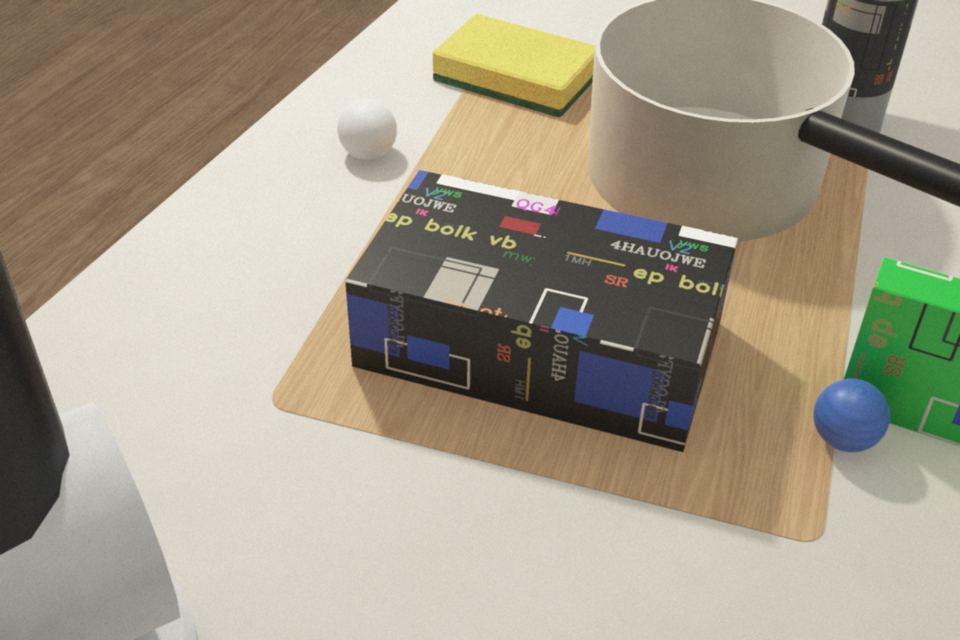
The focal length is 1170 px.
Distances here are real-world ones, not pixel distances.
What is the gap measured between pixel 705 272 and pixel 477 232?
0.131 meters

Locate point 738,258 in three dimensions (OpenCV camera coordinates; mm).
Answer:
(169, -41, 764)

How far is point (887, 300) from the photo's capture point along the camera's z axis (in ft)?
1.990

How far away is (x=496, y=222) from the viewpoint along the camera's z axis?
67.7 cm

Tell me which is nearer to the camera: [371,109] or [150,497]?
[150,497]

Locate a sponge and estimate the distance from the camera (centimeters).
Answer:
(515, 64), 89.2 centimeters

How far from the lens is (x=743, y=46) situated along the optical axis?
85.3 cm

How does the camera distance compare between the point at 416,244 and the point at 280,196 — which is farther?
the point at 280,196

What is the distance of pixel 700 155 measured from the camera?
0.731m

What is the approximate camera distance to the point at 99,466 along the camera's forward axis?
435mm

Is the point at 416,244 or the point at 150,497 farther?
the point at 416,244

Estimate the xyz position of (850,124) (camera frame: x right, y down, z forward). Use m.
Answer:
(0.223, -0.118, 0.702)

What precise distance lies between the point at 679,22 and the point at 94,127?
6.076 ft

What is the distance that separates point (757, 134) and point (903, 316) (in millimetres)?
165

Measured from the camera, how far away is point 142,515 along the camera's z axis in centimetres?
43.3

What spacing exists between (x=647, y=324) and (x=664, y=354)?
2.3cm

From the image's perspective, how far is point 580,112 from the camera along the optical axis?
0.892 m

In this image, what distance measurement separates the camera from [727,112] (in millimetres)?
889
